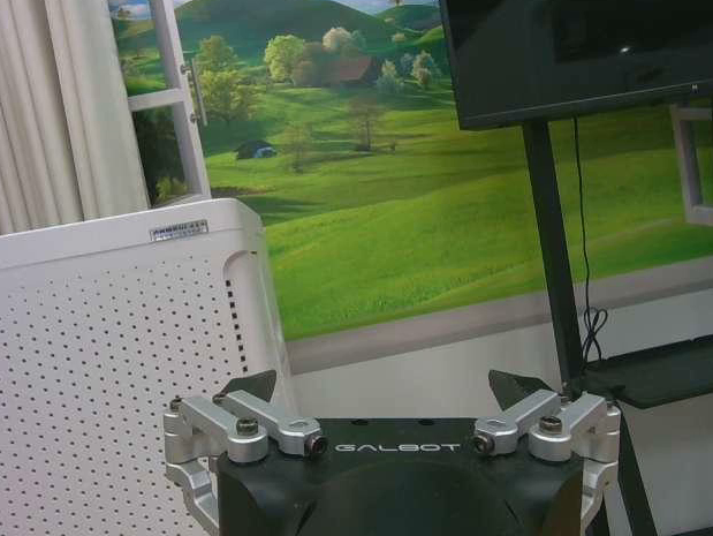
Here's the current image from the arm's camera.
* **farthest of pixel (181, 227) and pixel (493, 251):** pixel (493, 251)
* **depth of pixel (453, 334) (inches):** 44
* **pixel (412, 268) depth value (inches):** 44
